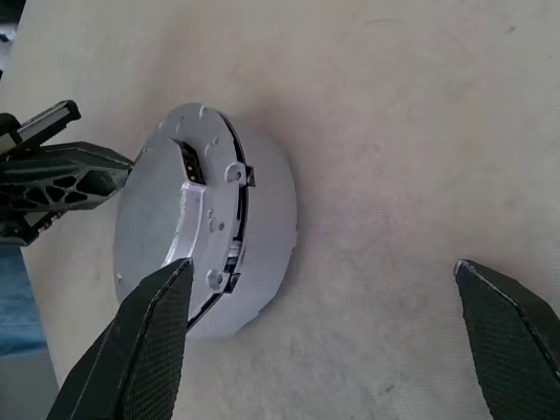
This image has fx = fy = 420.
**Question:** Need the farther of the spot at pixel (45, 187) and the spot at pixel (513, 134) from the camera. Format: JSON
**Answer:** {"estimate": "spot at pixel (45, 187)"}

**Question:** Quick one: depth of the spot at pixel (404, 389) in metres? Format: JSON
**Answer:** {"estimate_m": 0.11}

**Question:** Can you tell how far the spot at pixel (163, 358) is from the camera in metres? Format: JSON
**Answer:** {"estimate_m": 0.08}

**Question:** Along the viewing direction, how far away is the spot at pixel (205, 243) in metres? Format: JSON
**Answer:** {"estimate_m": 0.13}

